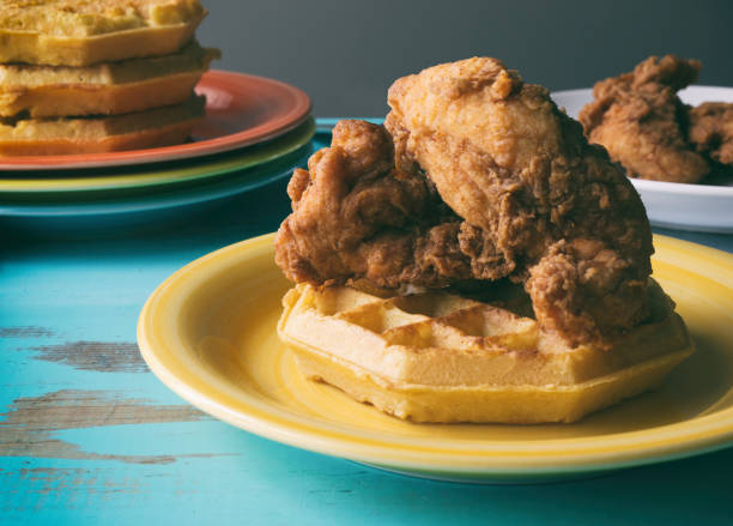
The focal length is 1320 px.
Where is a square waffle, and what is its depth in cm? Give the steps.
Location: (468, 356)
Endpoints: (282, 338), (677, 363)
Apparent size = sqrt((677 - 282)^2 + (363 - 338)^2) = 396 px
Real size: about 12.0 cm
Depth = focal length * real size / apparent size = 1320 * 12.0 / 396 = 40.0 cm
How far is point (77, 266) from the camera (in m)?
0.571
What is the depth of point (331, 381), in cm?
41.8
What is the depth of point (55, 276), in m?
0.558
